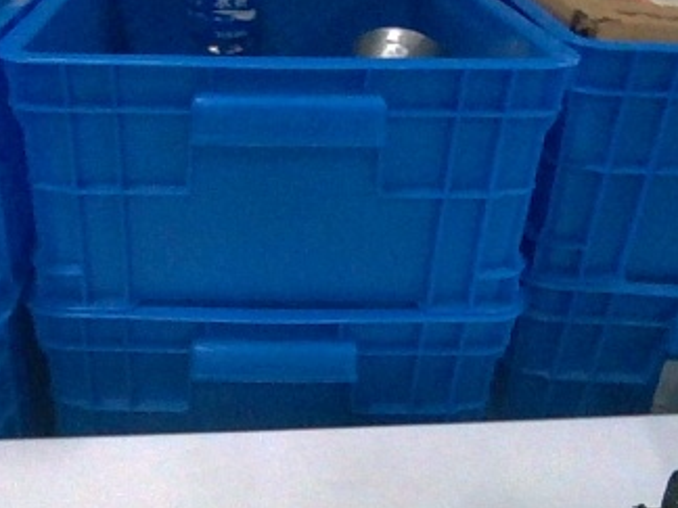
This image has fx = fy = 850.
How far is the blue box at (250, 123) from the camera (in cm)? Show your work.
Physical span ~ 29.1 cm
Edge pixels: (21, 122), (546, 126)
Span in the image = sqrt((546 - 21)**2 + (126 - 122)**2) = 525 px
Distance from the camera = focal length * physical span / span in the image = 850 * 29.1 / 525 = 47.1 cm
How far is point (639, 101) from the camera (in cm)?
49.9
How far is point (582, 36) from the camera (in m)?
0.51
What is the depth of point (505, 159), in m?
0.48
